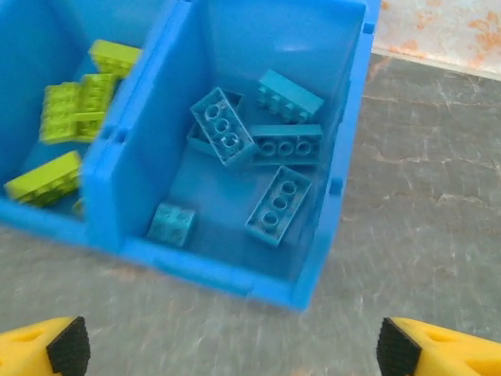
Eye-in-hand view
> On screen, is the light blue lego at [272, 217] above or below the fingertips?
above
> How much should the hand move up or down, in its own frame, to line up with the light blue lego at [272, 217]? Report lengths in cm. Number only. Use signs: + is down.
8.1
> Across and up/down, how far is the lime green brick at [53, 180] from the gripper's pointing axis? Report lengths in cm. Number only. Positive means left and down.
15.6, 5.6
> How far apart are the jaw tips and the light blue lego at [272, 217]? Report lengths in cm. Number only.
22.3
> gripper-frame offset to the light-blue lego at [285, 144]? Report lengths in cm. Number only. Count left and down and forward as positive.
-4.9, 3.3, 25.4
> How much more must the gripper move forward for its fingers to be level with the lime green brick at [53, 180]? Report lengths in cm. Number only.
22.7
